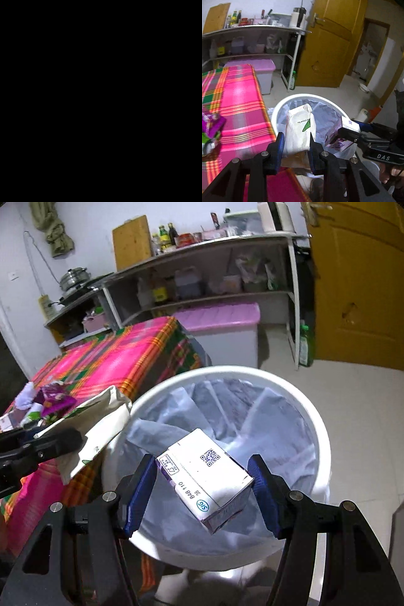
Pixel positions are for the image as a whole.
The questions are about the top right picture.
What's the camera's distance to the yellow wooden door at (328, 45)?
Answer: 106.4 cm
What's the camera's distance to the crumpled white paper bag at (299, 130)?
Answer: 10.8 cm
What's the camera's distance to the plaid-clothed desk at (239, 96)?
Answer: 20.6 cm
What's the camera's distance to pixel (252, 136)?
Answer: 14.3 cm
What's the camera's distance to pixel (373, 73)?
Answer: 188.4 cm
